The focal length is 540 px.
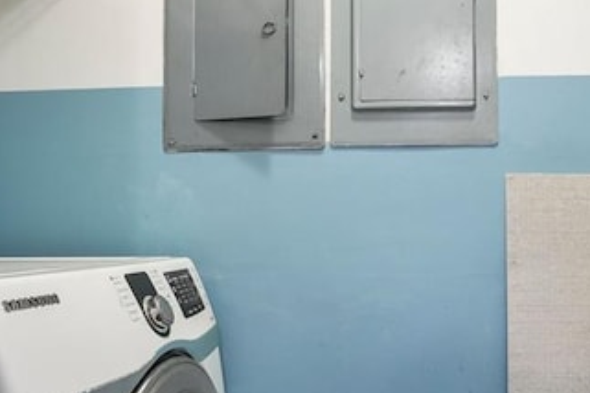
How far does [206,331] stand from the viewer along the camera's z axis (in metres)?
1.24

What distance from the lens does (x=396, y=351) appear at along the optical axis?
1.30 meters

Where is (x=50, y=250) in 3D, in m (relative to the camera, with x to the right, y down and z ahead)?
(-0.62, 0.15, 1.55)

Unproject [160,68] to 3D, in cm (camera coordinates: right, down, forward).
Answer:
(-33, -33, 152)

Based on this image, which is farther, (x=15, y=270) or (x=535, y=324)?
(x=535, y=324)

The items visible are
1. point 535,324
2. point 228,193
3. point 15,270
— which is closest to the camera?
point 15,270

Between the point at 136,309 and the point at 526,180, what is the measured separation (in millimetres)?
918

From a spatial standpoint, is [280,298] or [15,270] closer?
[15,270]

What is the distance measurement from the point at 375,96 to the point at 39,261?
843mm

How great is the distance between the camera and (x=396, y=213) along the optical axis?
4.37 ft

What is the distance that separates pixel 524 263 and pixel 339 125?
1.91 feet

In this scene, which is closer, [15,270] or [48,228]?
[15,270]

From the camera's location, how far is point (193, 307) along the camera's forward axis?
1.22m

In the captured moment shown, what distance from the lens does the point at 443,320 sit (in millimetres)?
1284

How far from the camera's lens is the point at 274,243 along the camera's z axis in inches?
55.2

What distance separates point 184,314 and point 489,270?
2.36ft

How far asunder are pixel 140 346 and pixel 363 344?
58cm

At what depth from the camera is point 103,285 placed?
0.94 m

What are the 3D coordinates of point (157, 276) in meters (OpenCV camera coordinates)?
(-0.27, 0.17, 1.15)

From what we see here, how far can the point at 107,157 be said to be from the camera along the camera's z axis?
5.03 ft

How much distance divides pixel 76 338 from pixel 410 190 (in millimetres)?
815

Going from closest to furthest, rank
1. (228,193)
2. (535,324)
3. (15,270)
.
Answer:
1. (15,270)
2. (535,324)
3. (228,193)

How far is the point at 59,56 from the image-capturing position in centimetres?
159
